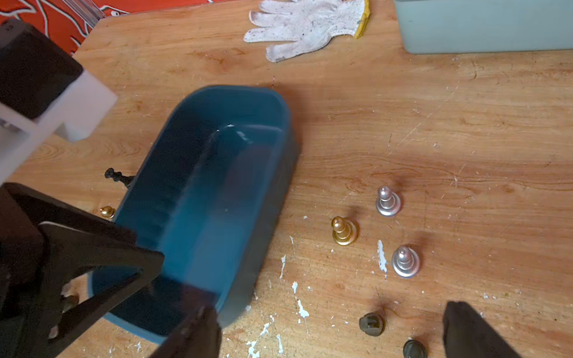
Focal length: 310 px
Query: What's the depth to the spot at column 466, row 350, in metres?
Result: Around 0.081 m
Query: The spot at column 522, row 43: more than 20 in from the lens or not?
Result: No
